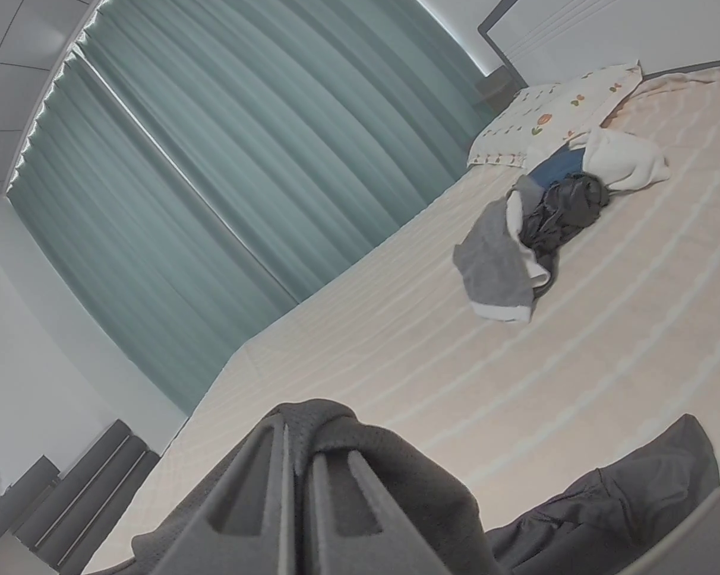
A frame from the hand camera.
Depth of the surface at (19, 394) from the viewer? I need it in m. Around 1.373 m.
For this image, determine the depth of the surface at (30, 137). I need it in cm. 143.2 cm.
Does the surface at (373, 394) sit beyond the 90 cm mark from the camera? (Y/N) N.
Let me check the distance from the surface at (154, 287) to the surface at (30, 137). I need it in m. About 1.809 m.
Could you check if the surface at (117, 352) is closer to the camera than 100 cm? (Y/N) N.
